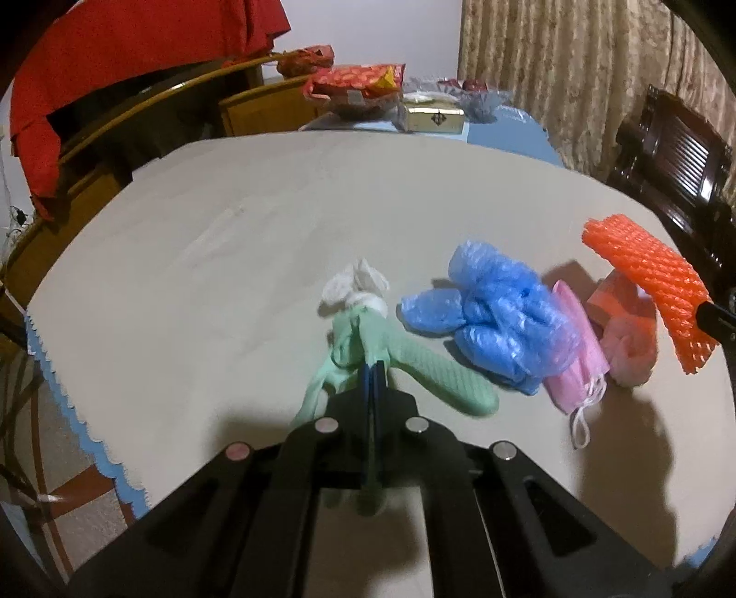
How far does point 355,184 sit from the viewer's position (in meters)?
0.348

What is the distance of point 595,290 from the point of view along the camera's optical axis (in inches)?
8.76

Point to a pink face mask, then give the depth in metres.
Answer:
(580, 364), 0.151 metres

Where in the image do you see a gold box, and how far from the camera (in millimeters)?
[435,117], 449 millimeters

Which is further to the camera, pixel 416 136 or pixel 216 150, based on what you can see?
pixel 216 150

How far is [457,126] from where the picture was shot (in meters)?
0.462

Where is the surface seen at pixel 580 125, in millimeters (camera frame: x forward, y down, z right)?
(1323, -1292, 1545)

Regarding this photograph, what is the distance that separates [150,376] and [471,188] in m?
0.418

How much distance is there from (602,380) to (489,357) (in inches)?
3.64

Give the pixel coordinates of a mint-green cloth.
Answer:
(405, 364)

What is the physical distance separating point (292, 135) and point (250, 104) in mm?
598

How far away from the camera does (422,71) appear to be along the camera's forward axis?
64.24 inches

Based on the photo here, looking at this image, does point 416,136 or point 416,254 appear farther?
point 416,136

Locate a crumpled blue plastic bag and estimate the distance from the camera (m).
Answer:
[497, 318], 0.164 m

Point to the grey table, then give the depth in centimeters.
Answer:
[207,258], 27.2 centimeters

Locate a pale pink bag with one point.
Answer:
[630,341]

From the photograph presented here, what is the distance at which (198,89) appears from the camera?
734 mm

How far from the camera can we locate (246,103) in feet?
2.660

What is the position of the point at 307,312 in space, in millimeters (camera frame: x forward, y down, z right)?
(222, 8, -50)

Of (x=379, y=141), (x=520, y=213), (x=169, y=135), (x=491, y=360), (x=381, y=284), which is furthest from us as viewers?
(x=169, y=135)

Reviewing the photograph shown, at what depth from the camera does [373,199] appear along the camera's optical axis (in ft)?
1.050

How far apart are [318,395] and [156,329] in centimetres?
18.3

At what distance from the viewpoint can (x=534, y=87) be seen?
140.0cm
